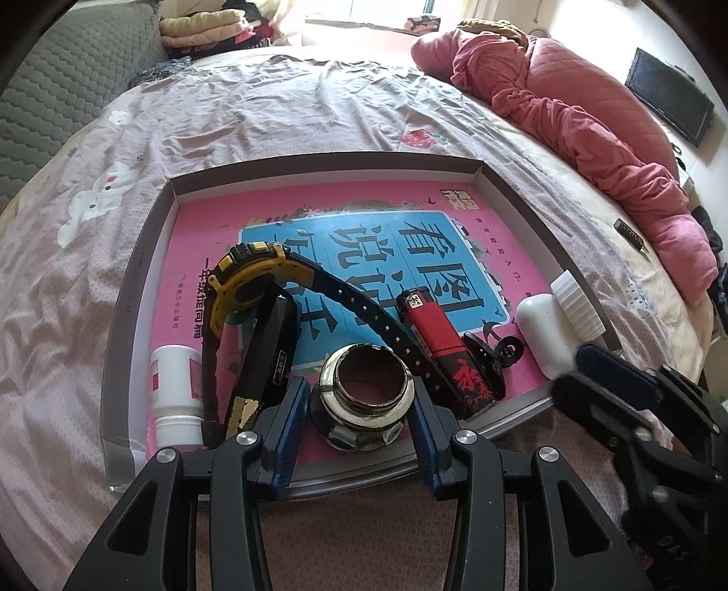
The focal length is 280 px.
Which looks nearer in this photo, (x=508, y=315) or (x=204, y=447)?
(x=204, y=447)

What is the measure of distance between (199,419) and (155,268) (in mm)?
117

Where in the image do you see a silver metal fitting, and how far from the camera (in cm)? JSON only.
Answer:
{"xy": [364, 396], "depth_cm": 9.8}

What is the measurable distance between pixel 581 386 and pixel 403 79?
766 mm

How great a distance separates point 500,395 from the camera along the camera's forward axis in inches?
5.21

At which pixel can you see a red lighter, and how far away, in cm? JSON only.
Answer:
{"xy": [437, 337], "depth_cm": 14.5}

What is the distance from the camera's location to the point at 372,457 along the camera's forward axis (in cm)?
12.1

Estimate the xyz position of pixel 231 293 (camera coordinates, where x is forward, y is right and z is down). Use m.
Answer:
(0.126, -0.062, -0.009)

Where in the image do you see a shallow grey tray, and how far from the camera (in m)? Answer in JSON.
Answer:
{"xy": [137, 291], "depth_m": 0.131}

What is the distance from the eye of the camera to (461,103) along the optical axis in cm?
46.4

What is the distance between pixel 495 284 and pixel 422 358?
3.93 inches

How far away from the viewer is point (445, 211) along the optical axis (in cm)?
22.9

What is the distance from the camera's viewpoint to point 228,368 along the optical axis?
5.24 inches

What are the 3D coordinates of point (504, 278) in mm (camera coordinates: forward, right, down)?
(193, 111, -25)

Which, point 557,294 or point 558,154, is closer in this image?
point 557,294

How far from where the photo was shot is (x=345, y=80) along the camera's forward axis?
1.486ft

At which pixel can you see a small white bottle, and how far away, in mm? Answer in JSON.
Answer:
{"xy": [175, 387], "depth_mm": 99}

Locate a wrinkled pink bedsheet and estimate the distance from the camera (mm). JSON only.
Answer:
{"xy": [273, 118], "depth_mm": 310}

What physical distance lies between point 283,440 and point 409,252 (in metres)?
0.152

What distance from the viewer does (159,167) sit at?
22.9 cm

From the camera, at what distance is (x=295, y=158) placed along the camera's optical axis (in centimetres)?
20.6

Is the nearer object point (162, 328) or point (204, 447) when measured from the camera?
point (204, 447)

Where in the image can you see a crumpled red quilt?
(592, 118)
